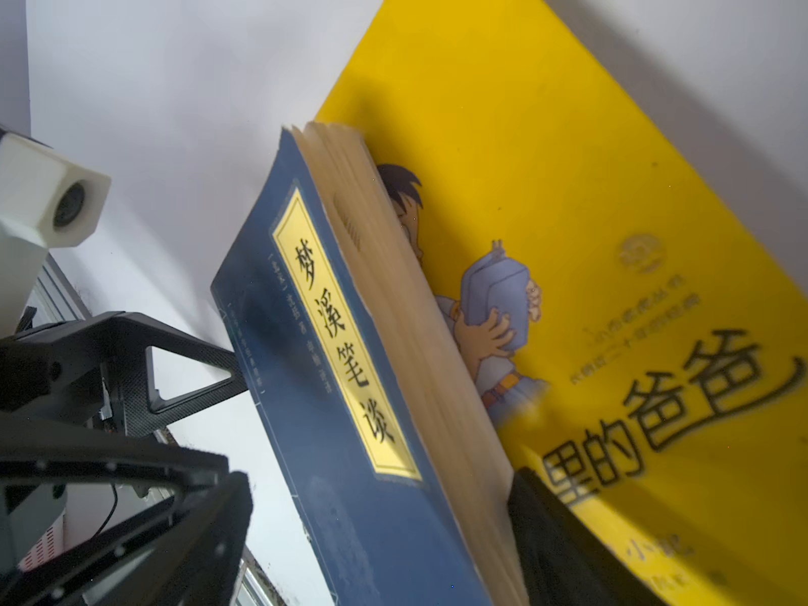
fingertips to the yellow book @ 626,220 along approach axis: 20 mm.
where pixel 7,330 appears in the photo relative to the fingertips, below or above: Above.
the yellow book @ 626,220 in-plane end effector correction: Right by 61 mm / up by 66 mm.
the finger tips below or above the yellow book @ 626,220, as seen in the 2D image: Below.
